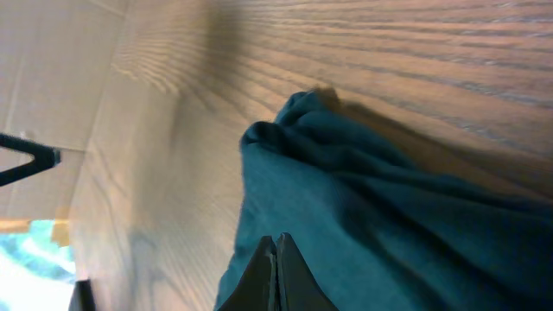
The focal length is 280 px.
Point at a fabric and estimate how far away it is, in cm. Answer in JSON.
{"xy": [416, 242], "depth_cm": 12.6}
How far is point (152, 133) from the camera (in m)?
0.424
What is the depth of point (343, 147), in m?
0.164
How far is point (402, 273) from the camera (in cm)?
12.8
